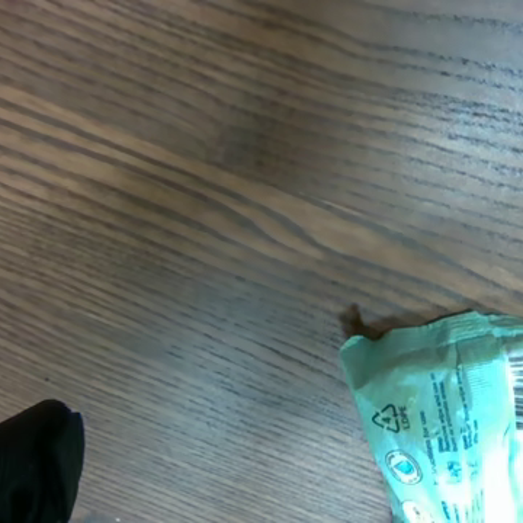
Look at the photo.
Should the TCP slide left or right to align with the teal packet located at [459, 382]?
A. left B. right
B
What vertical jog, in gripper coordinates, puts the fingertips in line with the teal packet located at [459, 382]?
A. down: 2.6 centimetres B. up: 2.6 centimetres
A
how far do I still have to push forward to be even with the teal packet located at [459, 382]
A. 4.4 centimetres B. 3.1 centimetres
A
